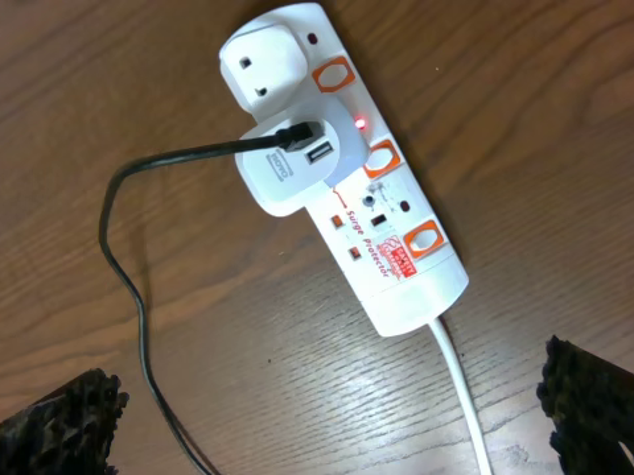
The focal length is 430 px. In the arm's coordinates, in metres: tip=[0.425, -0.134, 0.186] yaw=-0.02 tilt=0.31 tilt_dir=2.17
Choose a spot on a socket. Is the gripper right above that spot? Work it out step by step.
Socket: pixel (402, 251)
Going straight down, the gripper lands at: (365, 245)
Offset right in the picture ≈ 0.022 m
Offset up in the picture ≈ -0.003 m
Picture right, in the arm's axes = (cos(yaw), sin(yaw)) = (cos(-0.02), sin(-0.02)) = (1.000, -0.020)
Picture up, in the arm's axes = (-sin(yaw), cos(yaw)) = (0.020, 1.000)
Move = offset right * picture right + offset up * picture up = 0.022 * (1.000, -0.020) + (-0.003) * (0.020, 1.000) = (0.022, -0.003) m
Goal = tip + move = (0.425, -0.134) + (0.022, -0.003) = (0.447, -0.137) m
Distance to move = sqrt(0.022^2 + (-0.003)^2) = 0.022 m
Lined up (within 0.02 m)? 0.022 >= 0.02, so no
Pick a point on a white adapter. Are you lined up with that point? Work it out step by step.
White adapter: pixel (283, 166)
Going straight down, the gripper lands at: (365, 245)
Offset right in the picture ≈ -0.041 m
Offset up in the picture ≈ 0.047 m
Picture right, in the arm's axes = (cos(yaw), sin(yaw)) = (cos(-0.02), sin(-0.02)) = (1.000, -0.020)
Picture up, in the arm's axes = (-sin(yaw), cos(yaw)) = (0.020, 1.000)
Move = offset right * picture right + offset up * picture up = -0.041 * (1.000, -0.020) + 0.047 * (0.020, 1.000) = (-0.040, 0.048) m
Goal = tip + move = (0.425, -0.134) + (-0.040, 0.048) = (0.385, -0.086) m
Distance to move = sqrt((-0.040)^2 + 0.048^2) = 0.062 m
Lined up (within 0.02 m)? 0.062 >= 0.02, so no
